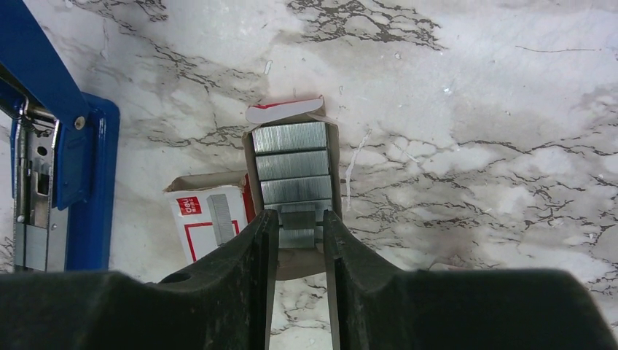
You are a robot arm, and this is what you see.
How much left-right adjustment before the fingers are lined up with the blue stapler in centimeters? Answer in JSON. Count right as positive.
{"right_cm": -9}
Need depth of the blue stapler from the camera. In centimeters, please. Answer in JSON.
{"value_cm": 12}
